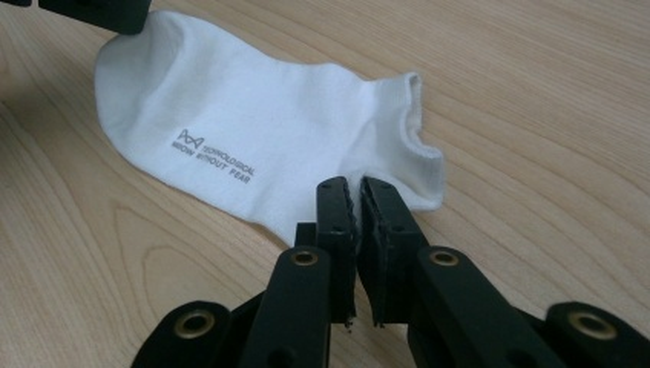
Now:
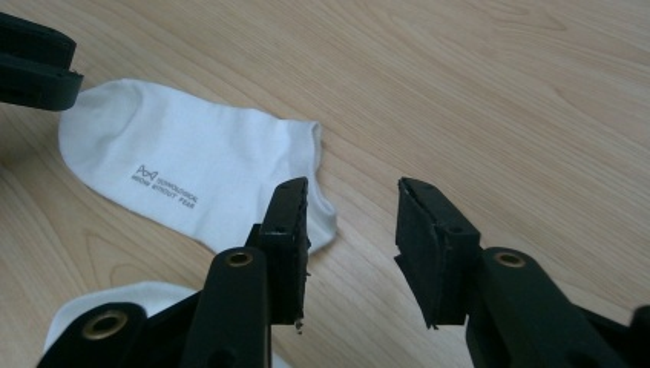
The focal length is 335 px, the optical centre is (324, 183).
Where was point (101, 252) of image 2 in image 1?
[131, 230]
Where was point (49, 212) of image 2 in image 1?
[70, 180]
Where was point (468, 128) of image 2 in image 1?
[622, 85]
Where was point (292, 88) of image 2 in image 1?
[372, 41]
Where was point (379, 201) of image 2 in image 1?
[508, 175]
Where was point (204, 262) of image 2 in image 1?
[267, 249]
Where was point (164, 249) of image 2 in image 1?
[213, 229]
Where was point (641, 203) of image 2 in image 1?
out of view
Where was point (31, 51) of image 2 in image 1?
out of view
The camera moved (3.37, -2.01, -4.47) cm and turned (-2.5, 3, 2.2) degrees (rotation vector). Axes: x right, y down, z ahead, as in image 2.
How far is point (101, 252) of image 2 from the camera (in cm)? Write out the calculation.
Same point in image 1: (131, 230)
Lens distortion: small
Without the rotation = (131, 230) rotated by (2.5, -3, -2.2) degrees = (110, 224)
Parallax in y = 224 - 252 = -28 px
Pixels from centre = 224 - 183 = 41 px
Depth = (focal length · move down - pixels from centre · move ahead) / parallax = (335 · (-2.01) - 41 · (-4.47)) / (-28) = (-673.35 - (-183.27)) / (-28) = -490.08 / (-28) = 17.5 cm
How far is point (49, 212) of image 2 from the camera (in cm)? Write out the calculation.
Same point in image 1: (70, 180)
Lens distortion: small
Without the rotation = (70, 180) rotated by (2.5, -3, -2.2) degrees = (41, 175)
Parallax in y = 175 - 212 = -37 px
Pixels from centre = 175 - 183 = -8 px
Depth = (focal length · move down - pixels from centre · move ahead) / parallax = (335 · (-2.01) - (-8) · (-4.47)) / (-37) = (-673.35 - 35.76) / (-37) = -709.11 / (-37) = 19.2 cm
